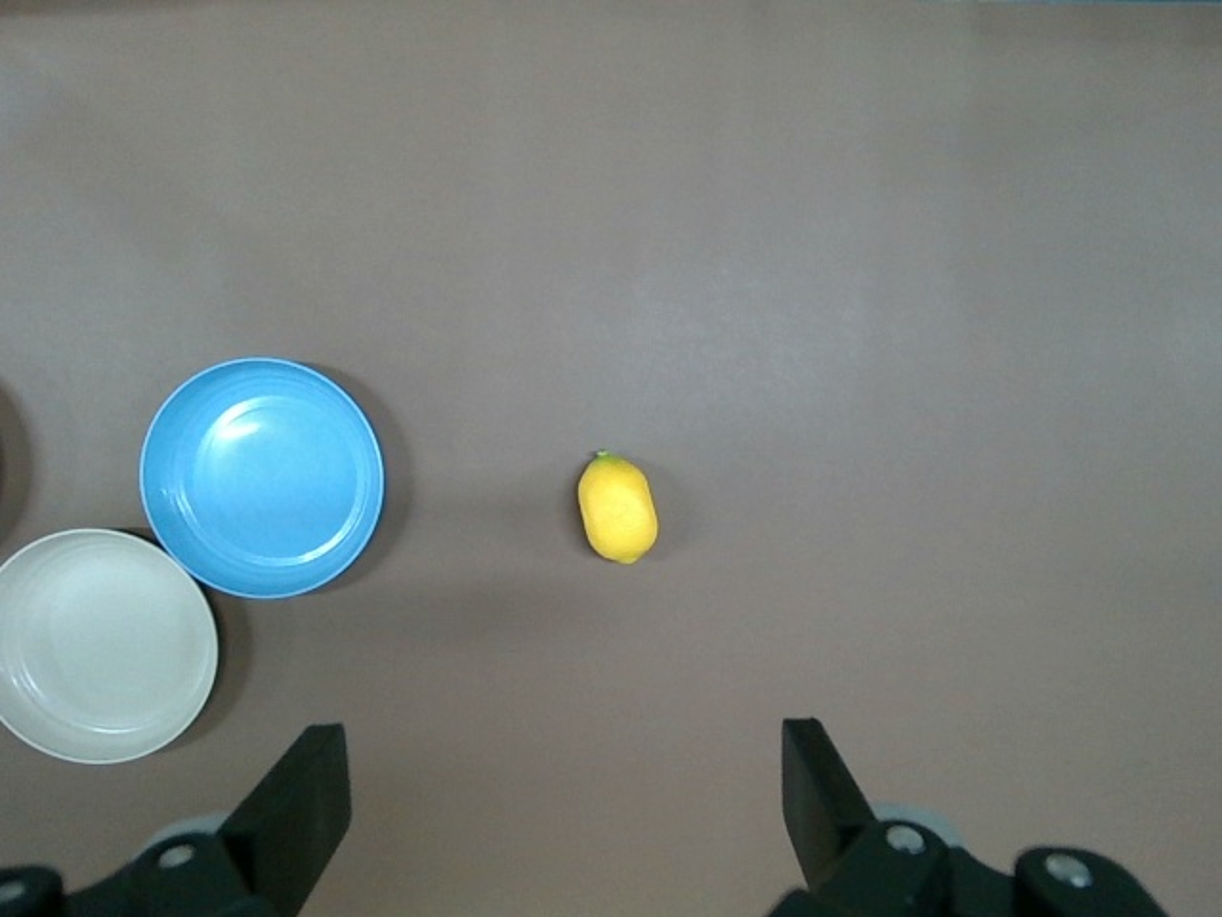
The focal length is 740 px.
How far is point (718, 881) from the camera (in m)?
0.657
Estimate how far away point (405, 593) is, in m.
0.635
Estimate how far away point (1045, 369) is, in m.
0.633
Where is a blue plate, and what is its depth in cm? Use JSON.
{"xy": [260, 459], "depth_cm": 61.9}
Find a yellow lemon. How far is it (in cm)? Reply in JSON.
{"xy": [613, 488], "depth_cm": 57.7}
